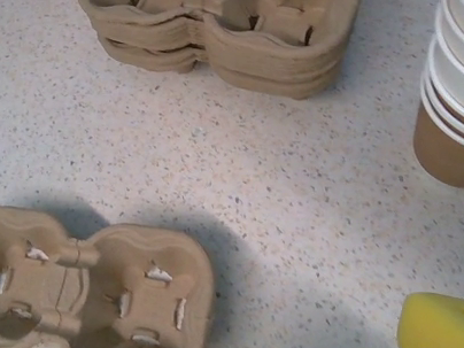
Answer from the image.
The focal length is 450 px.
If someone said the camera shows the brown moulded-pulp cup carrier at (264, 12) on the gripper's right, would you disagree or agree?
Agree.
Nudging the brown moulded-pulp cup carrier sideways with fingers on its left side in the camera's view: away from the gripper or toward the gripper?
Away from the gripper.
